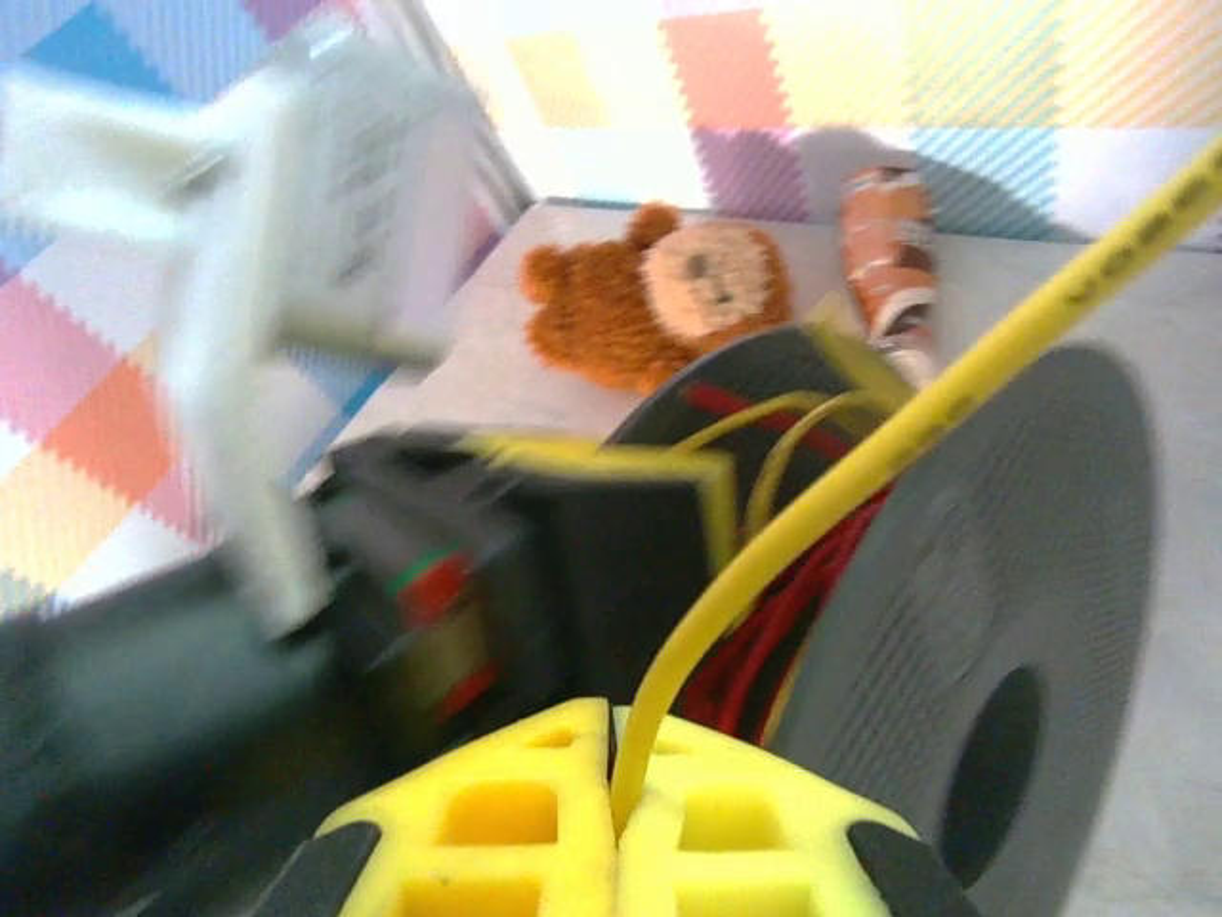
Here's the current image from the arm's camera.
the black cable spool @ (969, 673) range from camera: 5.5 inches.
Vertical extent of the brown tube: 2.5 inches.
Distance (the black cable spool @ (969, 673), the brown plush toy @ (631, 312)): 15.5 inches.
